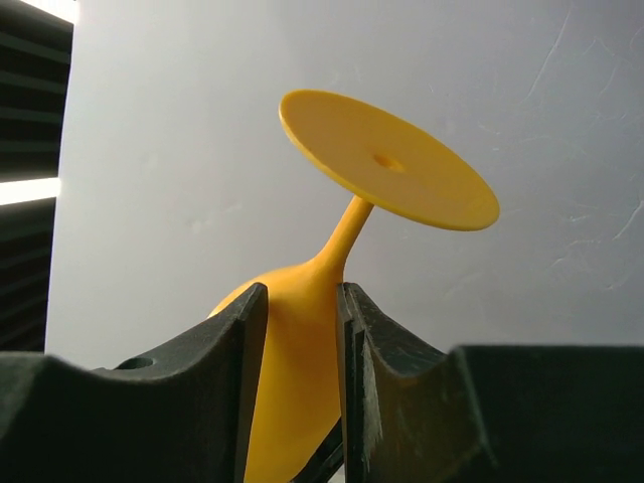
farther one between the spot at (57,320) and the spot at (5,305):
the spot at (5,305)
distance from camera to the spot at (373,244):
22 in
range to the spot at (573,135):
20 in
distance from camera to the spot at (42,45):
74 in
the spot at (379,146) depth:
6 in
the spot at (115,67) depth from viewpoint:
21 in
